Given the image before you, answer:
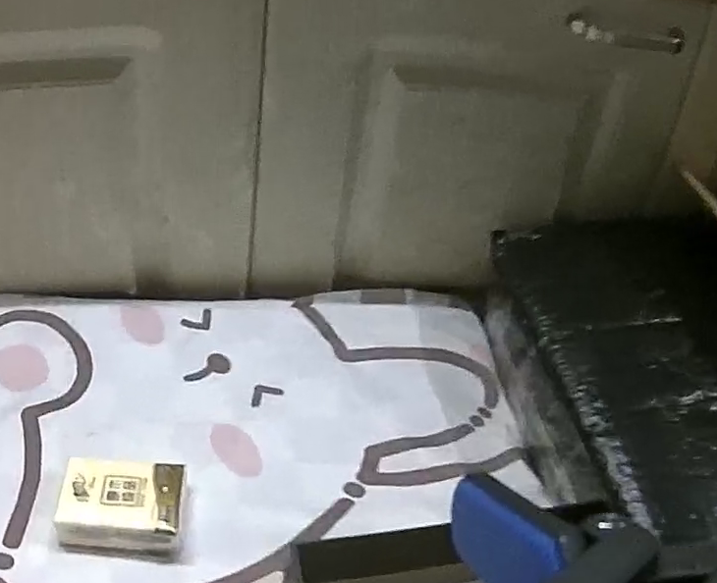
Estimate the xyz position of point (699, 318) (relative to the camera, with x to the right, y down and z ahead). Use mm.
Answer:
(269, 20, 528)

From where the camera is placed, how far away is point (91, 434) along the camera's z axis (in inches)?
18.53

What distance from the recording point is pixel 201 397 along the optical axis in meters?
0.52

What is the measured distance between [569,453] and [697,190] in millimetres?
263

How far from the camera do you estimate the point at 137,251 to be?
1.837 feet

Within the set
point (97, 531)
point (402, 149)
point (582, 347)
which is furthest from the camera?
point (402, 149)

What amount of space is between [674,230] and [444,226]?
0.21 metres

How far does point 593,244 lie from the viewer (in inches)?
23.12

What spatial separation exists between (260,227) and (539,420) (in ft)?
0.85

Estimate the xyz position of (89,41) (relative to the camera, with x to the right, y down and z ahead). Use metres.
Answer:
(-0.171, -0.166, 0.437)

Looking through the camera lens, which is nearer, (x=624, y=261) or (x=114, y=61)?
(x=114, y=61)

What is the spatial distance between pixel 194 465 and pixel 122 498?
7.1 centimetres

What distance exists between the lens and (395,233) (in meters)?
0.60

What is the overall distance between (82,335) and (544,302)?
0.35m

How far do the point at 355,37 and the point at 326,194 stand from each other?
13.1cm

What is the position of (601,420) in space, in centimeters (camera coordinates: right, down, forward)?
(16.1, 8.2, 45.6)

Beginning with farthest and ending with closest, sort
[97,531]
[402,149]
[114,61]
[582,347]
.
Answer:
1. [402,149]
2. [582,347]
3. [114,61]
4. [97,531]

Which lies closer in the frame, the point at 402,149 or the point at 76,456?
the point at 76,456

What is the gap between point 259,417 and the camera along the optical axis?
51.0 cm

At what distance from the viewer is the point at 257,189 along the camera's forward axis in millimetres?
547

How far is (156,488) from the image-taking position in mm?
417

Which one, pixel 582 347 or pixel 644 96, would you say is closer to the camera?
pixel 582 347

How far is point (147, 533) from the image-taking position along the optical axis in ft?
1.30
